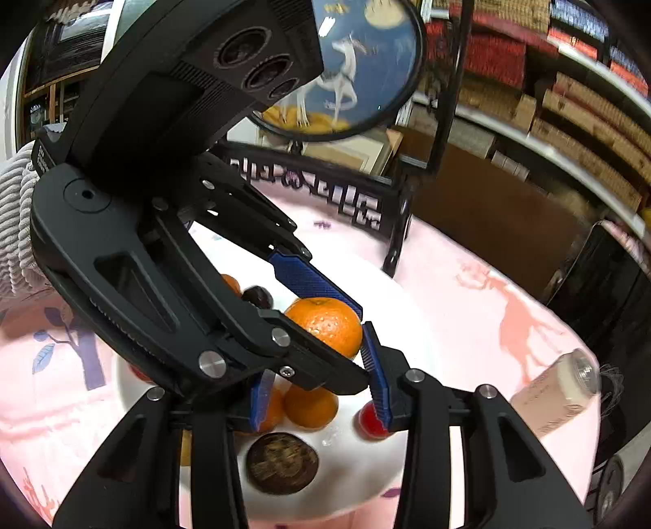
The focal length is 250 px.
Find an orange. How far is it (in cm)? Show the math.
Pixel: (326, 318)
Edges: (299, 299), (361, 341)
Size in pixels = sqrt((361 - 299)^2 + (341 - 299)^2) = 75 px
True size: about 3.5 cm
Distance = focal length * true size / size in pixels = 250 * 3.5 / 75 = 11.7 cm
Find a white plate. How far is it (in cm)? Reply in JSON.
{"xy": [358, 469], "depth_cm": 12.3}
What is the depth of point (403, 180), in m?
0.311
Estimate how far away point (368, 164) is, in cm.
105.9
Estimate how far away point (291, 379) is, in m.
0.081
